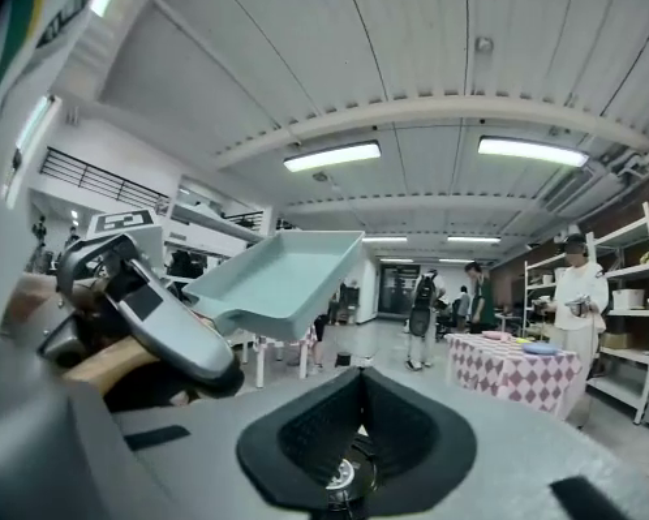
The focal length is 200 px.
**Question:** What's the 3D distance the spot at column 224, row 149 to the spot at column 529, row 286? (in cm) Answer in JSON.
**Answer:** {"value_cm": 609.0}

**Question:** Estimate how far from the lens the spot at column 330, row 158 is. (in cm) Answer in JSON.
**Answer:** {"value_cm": 222.8}

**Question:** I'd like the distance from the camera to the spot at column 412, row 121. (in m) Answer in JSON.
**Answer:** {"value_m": 1.831}

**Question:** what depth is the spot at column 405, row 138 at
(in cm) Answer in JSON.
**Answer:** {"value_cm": 211.3}

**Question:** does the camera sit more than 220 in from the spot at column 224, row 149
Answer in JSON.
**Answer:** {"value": false}

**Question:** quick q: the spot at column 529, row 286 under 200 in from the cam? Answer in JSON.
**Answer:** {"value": true}

